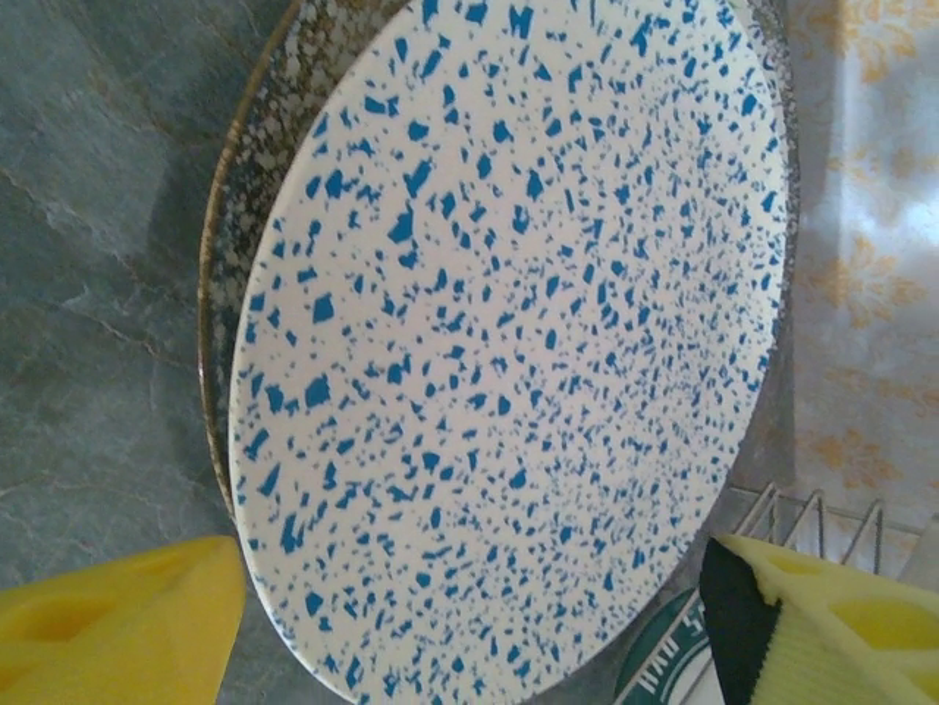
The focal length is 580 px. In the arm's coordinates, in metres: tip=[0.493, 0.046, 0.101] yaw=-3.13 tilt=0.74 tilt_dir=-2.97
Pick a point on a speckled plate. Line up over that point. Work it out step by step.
Speckled plate: at (512, 338)
Where the gripper would land: (311, 448)
Error right in the picture ≈ 0.067 m
Error up in the picture ≈ 0.010 m
Picture right, in the arm's axes = (cos(yaw), sin(yaw)) = (cos(-3.13), sin(-3.13)) = (-1.000, -0.012)
Picture up, in the arm's axes = (-sin(yaw), cos(yaw)) = (0.012, -1.000)
Move = error right × picture right + error up × picture up = 0.067 × (-1.000, -0.012) + 0.010 × (0.012, -1.000) = (-0.067, -0.011) m
New position = tip + move = (0.493, 0.046) + (-0.067, -0.011) = (0.426, 0.035) m
Distance to move = √((-0.067)² + (-0.011)²) = 0.068 m
Lined up already (within 0.02 m)? 0.068 ≥ 0.02, so no
